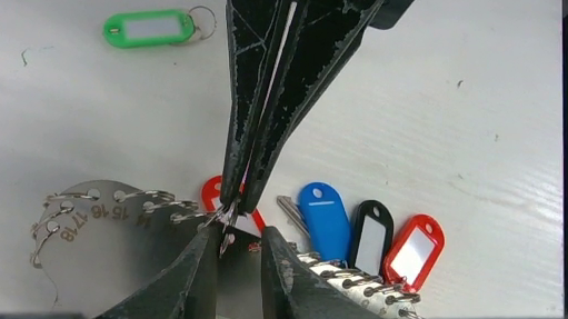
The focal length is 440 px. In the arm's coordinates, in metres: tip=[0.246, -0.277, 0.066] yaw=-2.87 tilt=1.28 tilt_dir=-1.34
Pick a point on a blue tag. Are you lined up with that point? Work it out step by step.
Blue tag: pixel (320, 202)
Going straight down, the gripper lands at: (236, 237)
Offset right in the image ≈ 0.046 m
Offset up in the image ≈ 0.033 m
Image right, in the arm's axes = (cos(yaw), sin(yaw)) = (cos(-2.87), sin(-2.87)) = (-0.963, -0.268)
Image up, in the arm's axes = (-sin(yaw), cos(yaw)) = (0.268, -0.963)
Move = offset right · image right + offset up · image up = 0.046 · (-0.963, -0.268) + 0.033 · (0.268, -0.963) = (-0.035, -0.044) m
New position = tip + move = (0.246, -0.277) + (-0.035, -0.044) = (0.211, -0.321) m
Distance to move = √((-0.035)² + (-0.044)²) = 0.056 m
Lined up (within 0.02 m)? 0.056 ≥ 0.02, so no
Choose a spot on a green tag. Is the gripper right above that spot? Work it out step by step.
Green tag: pixel (165, 27)
Going straight down, the gripper lands at: (236, 237)
Offset right in the image ≈ -0.035 m
Offset up in the image ≈ 0.129 m
Image right, in the arm's axes = (cos(yaw), sin(yaw)) = (cos(-2.87), sin(-2.87)) = (-0.963, -0.268)
Image up, in the arm's axes = (-sin(yaw), cos(yaw)) = (0.268, -0.963)
Move = offset right · image right + offset up · image up = -0.035 · (-0.963, -0.268) + 0.129 · (0.268, -0.963) = (0.068, -0.115) m
New position = tip + move = (0.246, -0.277) + (0.068, -0.115) = (0.314, -0.392) m
Distance to move = √(0.068² + (-0.115)²) = 0.134 m
Lined up (within 0.02 m)? 0.134 ≥ 0.02, so no
